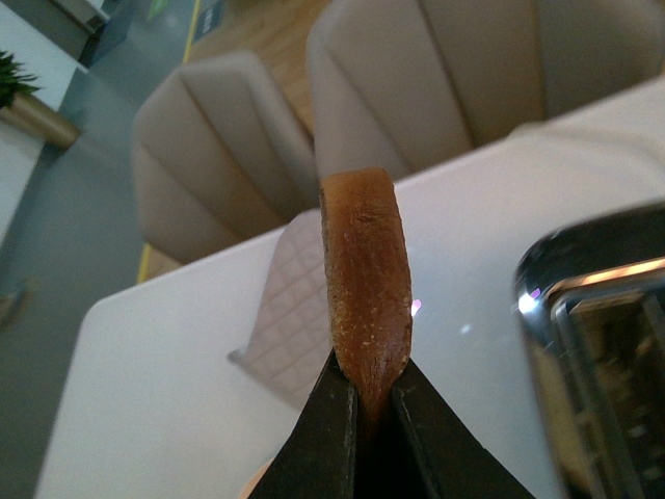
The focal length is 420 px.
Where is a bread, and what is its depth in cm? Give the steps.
Location: (368, 274)
Opposite edges: (329, 306), (410, 298)
Size in pixels = sqrt((410 - 329)**2 + (306 - 298)**2) = 81 px
Real size ~ 1.7 cm
Distance from the camera = focal length * real size / size in pixels = 420 * 1.7 / 81 = 8.8 cm
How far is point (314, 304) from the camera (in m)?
0.541
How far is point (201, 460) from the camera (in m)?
0.553
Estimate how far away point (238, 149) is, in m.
0.827
